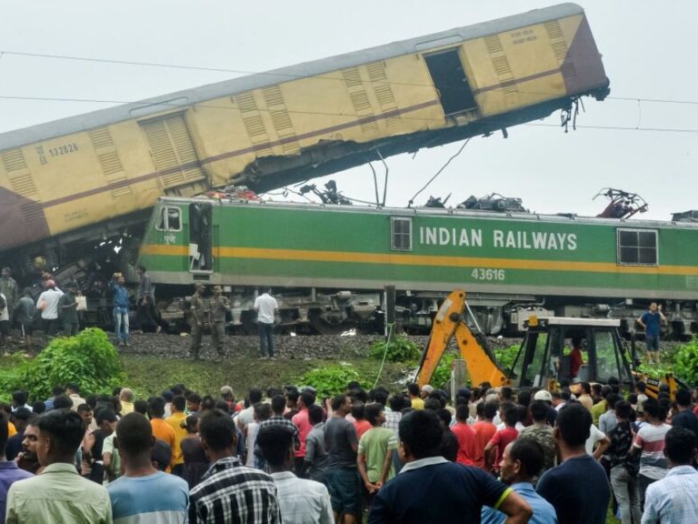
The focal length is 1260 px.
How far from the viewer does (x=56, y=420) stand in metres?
5.70

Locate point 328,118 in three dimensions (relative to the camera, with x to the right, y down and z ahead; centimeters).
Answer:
(-43, -304, 2667)

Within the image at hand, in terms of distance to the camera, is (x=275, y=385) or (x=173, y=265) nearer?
(x=275, y=385)

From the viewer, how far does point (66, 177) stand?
2459 cm

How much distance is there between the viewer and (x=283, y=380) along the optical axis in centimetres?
2076

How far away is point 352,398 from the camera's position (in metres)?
12.3

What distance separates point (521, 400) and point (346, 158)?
16.3 m

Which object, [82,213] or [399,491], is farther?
[82,213]

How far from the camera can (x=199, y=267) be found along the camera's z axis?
2525cm

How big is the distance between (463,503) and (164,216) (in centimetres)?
1974

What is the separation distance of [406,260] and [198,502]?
2147 cm

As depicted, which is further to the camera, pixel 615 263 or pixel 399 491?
pixel 615 263

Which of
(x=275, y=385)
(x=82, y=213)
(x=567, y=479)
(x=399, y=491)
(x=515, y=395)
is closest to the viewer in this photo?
(x=399, y=491)

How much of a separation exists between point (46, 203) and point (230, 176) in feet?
12.9

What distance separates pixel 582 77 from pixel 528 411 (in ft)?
62.9

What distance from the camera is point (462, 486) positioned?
18.8 ft

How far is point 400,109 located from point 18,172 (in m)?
8.27

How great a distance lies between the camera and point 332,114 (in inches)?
1052

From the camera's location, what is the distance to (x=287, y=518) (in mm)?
6680

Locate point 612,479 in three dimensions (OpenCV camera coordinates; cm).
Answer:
(242, 200, 1164)

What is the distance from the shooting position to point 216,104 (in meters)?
25.8

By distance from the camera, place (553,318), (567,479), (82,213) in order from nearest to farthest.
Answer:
1. (567,479)
2. (553,318)
3. (82,213)

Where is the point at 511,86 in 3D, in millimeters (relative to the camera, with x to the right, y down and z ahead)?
(3612, -3899, 28137)
